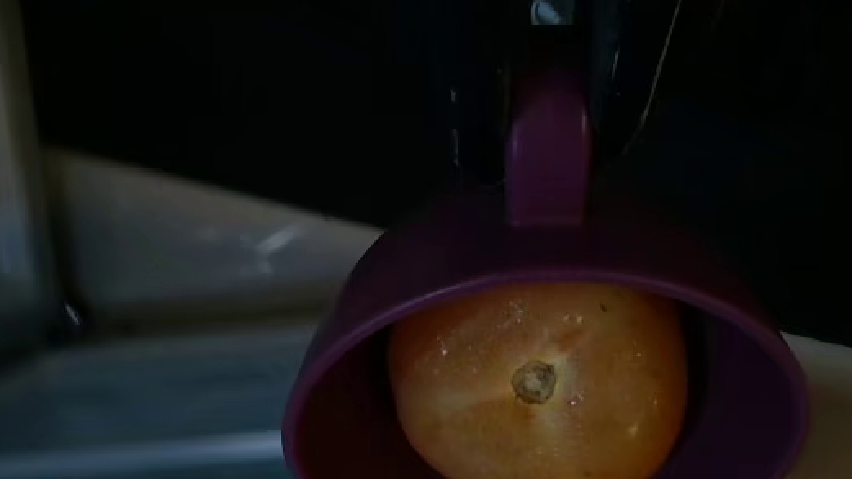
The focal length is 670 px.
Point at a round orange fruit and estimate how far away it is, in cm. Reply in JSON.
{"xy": [538, 384], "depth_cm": 12.9}
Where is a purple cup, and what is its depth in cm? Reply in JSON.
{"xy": [550, 244], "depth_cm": 9.2}
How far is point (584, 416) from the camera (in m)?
0.13
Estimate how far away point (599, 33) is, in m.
0.07
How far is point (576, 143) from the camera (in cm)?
8.4
